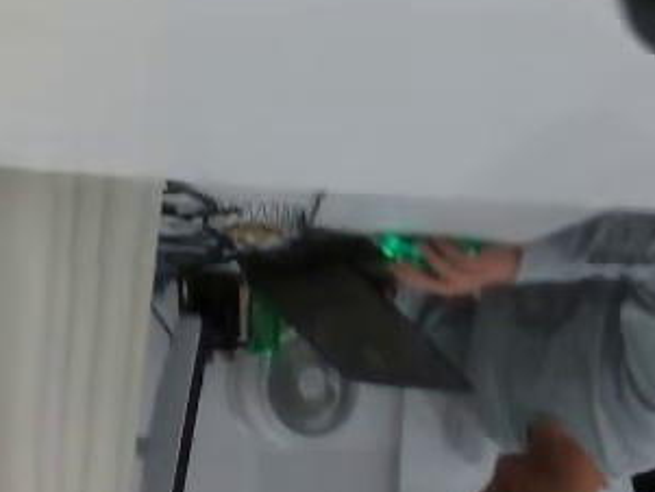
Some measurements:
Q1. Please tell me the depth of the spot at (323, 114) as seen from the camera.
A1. roughly 560 mm

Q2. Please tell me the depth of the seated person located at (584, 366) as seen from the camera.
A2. roughly 1739 mm

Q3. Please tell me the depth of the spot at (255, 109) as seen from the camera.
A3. roughly 555 mm

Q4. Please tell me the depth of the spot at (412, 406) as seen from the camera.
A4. roughly 3040 mm

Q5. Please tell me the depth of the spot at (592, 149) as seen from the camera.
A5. roughly 610 mm

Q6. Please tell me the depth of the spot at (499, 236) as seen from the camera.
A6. roughly 1607 mm

